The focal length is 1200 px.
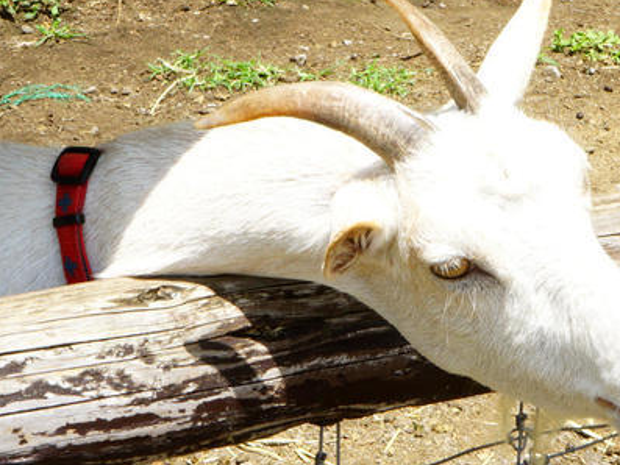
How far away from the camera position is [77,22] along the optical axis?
676 centimetres

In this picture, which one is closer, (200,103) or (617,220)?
(617,220)

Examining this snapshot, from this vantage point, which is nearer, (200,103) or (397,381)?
(397,381)

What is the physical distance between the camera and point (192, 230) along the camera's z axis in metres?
2.40

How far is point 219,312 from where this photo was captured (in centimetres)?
217

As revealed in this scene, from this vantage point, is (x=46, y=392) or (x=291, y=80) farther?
(x=291, y=80)

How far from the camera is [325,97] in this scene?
2096mm

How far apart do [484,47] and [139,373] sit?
4.92m

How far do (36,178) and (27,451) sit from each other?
0.85 meters

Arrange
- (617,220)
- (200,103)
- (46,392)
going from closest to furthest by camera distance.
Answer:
(46,392) < (617,220) < (200,103)

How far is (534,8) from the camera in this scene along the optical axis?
2514mm

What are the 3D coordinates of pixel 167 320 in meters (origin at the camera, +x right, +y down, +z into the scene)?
(-0.25, 0.16, 2.13)

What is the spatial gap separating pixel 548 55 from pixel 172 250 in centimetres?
450

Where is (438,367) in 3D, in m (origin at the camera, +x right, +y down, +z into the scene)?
(0.25, 0.26, 2.31)

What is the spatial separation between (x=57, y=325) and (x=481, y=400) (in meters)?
2.62

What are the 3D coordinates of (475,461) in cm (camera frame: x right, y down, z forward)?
(58, 80, 415)

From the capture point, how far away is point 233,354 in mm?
2130

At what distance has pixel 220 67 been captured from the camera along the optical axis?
6.18 m

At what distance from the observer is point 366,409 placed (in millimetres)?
2261

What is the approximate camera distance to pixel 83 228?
8.36 ft

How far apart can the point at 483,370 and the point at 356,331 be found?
248 mm

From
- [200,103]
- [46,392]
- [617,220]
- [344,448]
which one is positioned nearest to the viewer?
[46,392]

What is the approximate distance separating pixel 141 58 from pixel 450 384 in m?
4.37
